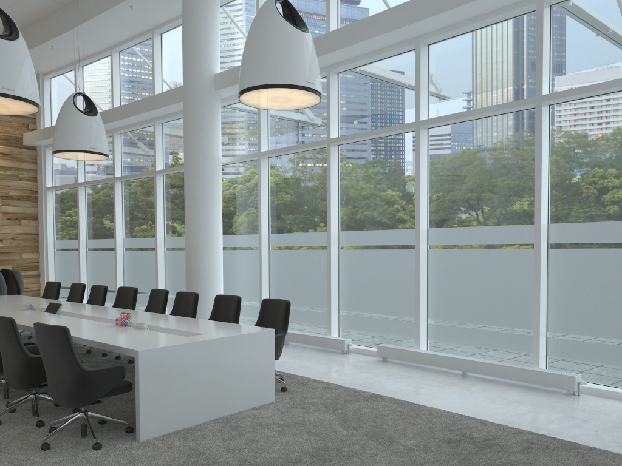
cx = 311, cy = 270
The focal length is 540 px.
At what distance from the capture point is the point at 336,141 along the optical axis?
26.4 feet

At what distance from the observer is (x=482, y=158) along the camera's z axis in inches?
259

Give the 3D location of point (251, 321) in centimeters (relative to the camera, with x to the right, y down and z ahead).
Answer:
(-107, 94, 976)

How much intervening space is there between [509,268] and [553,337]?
93cm

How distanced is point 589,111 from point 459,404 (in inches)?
133

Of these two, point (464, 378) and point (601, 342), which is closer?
point (601, 342)

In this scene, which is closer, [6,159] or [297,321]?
[297,321]

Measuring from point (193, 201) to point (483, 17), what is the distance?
17.6ft

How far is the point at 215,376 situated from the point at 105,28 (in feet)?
30.9

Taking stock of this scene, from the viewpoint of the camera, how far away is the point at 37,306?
768 centimetres

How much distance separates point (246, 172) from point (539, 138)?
5292 millimetres

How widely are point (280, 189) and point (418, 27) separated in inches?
137

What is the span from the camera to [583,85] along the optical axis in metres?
5.73

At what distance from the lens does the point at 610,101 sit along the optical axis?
5537 millimetres

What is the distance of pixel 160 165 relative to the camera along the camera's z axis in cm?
1138

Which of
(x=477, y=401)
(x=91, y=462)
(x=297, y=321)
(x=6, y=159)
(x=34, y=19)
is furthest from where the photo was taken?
(x=6, y=159)

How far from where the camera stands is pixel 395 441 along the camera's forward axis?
13.9 ft

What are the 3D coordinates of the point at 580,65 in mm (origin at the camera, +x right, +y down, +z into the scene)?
(2872, -2182, 5742)

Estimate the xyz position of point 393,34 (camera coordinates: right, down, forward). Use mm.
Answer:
(1058, -3038, 6926)

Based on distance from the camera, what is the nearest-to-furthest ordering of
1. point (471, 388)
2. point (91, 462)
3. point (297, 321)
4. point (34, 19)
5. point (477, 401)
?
point (91, 462), point (477, 401), point (471, 388), point (297, 321), point (34, 19)

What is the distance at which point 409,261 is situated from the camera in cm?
740

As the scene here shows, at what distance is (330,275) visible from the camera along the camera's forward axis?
821 cm

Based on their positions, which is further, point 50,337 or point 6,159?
point 6,159
